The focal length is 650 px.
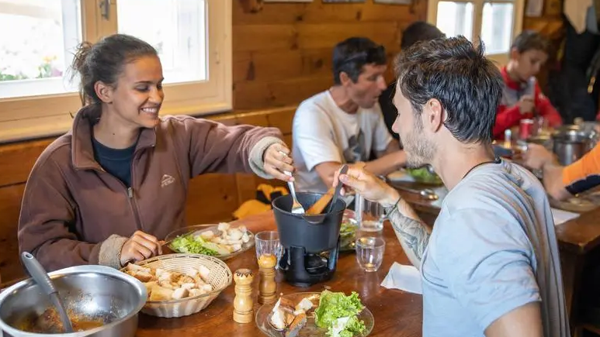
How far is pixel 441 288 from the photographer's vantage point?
4.11ft

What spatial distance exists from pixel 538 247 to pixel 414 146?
13.1 inches

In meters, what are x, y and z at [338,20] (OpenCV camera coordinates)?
(0.21, -0.83, 3.61)

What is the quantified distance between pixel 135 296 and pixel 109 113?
0.85 m

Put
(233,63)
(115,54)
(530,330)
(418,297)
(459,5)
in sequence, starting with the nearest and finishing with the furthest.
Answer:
(530,330)
(418,297)
(115,54)
(233,63)
(459,5)

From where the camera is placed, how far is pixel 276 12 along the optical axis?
3.24 meters

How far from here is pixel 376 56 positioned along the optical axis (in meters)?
2.89

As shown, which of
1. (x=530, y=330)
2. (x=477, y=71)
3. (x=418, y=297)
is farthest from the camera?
(x=418, y=297)

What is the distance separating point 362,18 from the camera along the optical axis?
375cm

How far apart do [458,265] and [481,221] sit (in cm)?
9

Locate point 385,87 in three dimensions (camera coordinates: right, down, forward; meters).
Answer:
(0.38, -0.36, 2.88)

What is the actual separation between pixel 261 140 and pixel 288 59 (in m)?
1.29

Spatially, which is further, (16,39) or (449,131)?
(16,39)

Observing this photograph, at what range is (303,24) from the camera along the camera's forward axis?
3.42m

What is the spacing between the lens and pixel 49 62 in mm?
2488

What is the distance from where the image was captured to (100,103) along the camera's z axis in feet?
6.87

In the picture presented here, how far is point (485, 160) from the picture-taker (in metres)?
1.37

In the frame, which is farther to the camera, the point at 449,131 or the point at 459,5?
the point at 459,5

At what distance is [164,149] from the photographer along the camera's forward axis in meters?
2.18

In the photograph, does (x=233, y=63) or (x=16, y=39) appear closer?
(x=16, y=39)

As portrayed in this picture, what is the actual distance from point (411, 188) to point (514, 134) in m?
1.29

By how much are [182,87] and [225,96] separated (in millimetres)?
249

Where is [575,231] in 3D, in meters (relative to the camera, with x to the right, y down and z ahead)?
(0.96, 0.22, 2.26)
